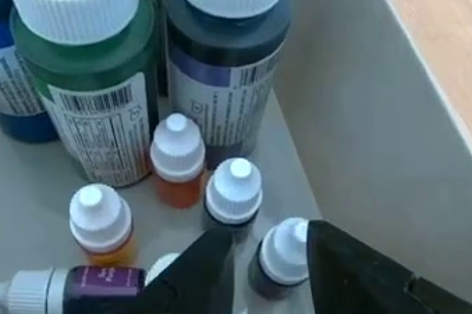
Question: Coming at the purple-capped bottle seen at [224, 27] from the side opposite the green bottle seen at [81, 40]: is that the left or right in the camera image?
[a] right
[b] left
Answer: a

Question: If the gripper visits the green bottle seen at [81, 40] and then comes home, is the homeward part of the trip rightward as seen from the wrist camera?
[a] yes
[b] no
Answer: a

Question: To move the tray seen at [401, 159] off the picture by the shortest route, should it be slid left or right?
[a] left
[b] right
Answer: b

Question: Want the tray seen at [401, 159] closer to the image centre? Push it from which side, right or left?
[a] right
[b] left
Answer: a

